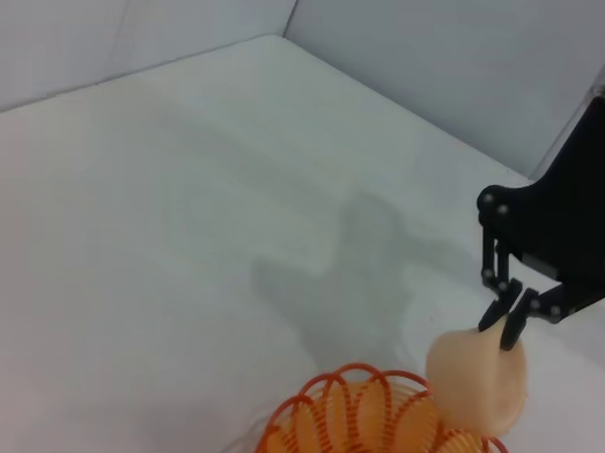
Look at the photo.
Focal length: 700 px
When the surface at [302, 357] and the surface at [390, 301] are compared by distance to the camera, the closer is the surface at [302, 357].
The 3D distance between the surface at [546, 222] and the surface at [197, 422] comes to 0.23 m.
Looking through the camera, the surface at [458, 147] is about 0.93 m away.
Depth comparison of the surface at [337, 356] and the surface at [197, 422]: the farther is the surface at [337, 356].
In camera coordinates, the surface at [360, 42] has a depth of 0.97 m.
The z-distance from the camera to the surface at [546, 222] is 0.41 m.
